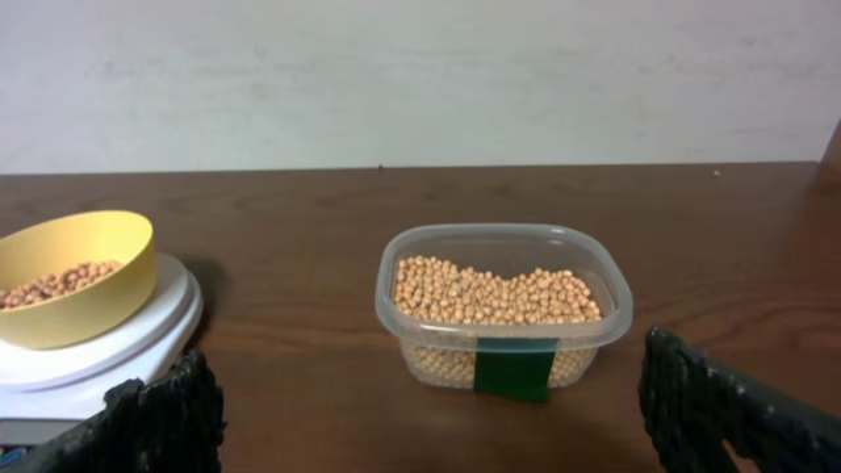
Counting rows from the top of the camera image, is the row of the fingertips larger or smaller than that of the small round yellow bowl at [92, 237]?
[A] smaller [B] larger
[B]
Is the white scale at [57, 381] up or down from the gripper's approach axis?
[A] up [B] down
[B]
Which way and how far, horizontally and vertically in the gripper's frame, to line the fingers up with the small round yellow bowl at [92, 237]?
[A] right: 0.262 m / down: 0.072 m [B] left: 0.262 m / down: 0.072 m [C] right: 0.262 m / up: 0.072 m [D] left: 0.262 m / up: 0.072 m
[B]
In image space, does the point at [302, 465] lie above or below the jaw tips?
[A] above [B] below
[B]
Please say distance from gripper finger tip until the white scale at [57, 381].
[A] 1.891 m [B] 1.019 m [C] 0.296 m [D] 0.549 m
[C]
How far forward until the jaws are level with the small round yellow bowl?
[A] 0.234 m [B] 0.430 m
[A]
